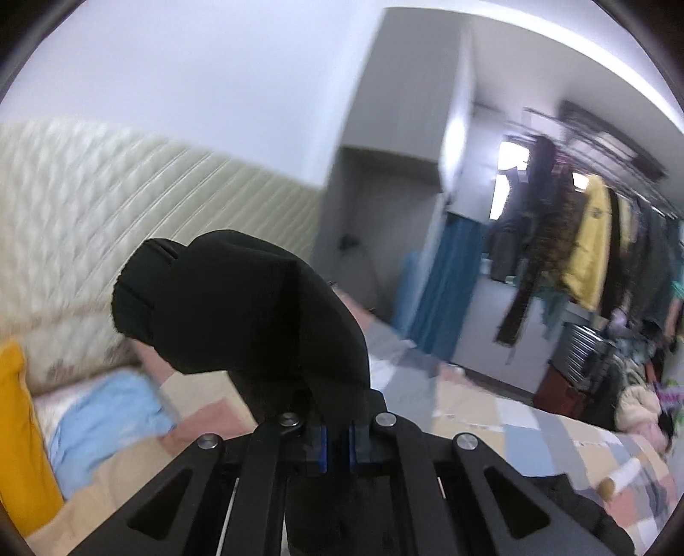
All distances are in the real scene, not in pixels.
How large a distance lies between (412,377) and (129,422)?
75.4 cm

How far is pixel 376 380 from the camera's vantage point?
719 millimetres

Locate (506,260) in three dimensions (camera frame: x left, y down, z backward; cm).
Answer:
(-101.2, -23.7, -134.5)

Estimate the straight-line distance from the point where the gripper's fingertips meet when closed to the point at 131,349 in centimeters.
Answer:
56.5

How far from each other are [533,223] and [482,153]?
893 millimetres

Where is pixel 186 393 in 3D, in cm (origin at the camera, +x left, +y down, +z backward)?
(27.9, 17.1, -40.4)

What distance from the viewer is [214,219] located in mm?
606

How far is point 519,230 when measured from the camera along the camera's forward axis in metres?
1.258

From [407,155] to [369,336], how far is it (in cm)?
73.5

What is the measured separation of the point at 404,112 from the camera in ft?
2.942

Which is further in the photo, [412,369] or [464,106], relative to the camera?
[464,106]

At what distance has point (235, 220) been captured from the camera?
0.672m

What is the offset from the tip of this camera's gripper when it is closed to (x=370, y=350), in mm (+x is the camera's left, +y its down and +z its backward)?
(-102, 129, -704)

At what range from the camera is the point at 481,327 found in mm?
2019

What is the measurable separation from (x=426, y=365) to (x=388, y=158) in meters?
0.882

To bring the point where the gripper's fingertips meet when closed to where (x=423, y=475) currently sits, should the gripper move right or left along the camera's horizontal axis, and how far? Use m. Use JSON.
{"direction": "right", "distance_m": 0.019}

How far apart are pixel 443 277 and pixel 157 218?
195.4 cm

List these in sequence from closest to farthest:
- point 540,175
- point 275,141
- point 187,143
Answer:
point 187,143, point 275,141, point 540,175

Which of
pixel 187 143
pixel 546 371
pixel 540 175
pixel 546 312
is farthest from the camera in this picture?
pixel 546 371

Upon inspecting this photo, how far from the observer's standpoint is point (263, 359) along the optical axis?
97mm

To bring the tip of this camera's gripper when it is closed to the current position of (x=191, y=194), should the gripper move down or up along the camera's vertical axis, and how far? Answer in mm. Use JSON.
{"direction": "up", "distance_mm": 284}

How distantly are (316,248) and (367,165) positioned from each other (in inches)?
21.26

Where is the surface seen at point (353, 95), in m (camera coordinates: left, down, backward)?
(-0.071, -0.956, -0.961)

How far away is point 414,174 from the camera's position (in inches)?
45.75

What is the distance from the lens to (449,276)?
1.964 metres

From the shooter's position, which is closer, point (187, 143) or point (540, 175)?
point (187, 143)
